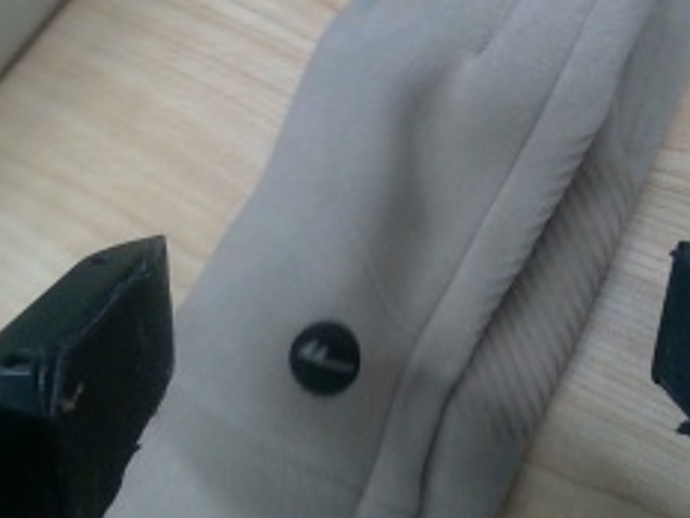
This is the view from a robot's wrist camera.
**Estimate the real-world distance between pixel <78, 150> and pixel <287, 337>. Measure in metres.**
About 0.118 m.

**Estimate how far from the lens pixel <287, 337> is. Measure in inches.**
Approximately 5.8 in.

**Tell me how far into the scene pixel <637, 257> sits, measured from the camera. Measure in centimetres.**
15.8 cm or so.

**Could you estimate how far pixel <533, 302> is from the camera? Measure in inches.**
Close to 5.8 in.

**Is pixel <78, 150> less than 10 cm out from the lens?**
No.

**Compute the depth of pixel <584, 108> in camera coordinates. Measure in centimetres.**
Maybe 14.4 cm.

